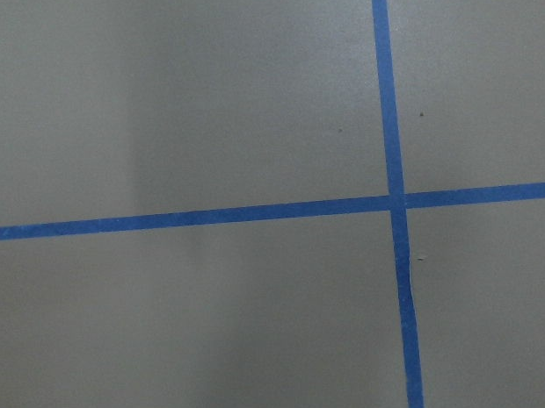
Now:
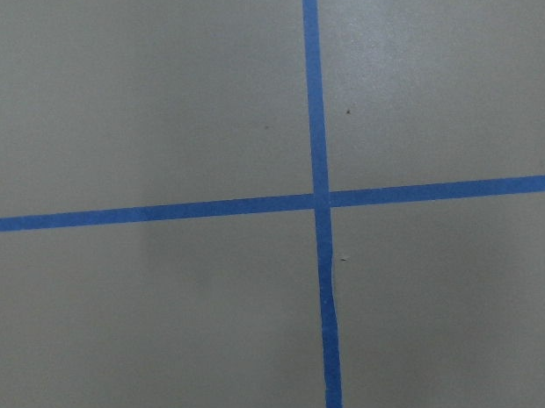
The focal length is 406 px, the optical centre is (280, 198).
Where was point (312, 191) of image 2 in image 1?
[388, 193]
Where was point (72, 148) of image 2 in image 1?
[143, 152]
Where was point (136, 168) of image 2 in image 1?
[210, 171]
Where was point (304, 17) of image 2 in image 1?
[374, 19]
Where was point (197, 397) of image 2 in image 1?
[281, 391]
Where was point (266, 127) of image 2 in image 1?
[340, 130]
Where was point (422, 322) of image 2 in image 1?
[497, 317]
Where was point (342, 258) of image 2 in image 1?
[419, 258]
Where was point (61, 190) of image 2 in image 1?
[133, 194]
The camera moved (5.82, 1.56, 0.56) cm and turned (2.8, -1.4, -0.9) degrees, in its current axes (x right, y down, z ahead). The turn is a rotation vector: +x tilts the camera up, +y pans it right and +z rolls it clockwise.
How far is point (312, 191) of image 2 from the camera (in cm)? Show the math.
In image 1: (388, 193)
Lens distortion: small
With the camera's turn undone = (388, 193) rotated by (-2.8, 1.4, 0.9) degrees = (399, 215)
Parallax in x = 399 - 312 = 87 px
Pixels from centre = 399 - 280 = 119 px
Depth = (focal length * move right - pixels from centre * move ahead) / parallax = (406 * 5.82 - 119 * 0.56) / 87 = (2362.92 - 66.64) / 87 = 2296.28 / 87 = 26.4 cm
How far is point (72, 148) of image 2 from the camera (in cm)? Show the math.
In image 1: (143, 152)
Lens distortion: small
With the camera's turn undone = (143, 152) rotated by (-2.8, 1.4, 0.9) degrees = (155, 170)
Parallax in x = 155 - 72 = 83 px
Pixels from centre = 155 - 280 = -125 px
Depth = (focal length * move right - pixels from centre * move ahead) / parallax = (406 * 5.82 - (-125) * 0.56) / 83 = (2362.92 - (-70)) / 83 = 2432.92 / 83 = 29.3 cm
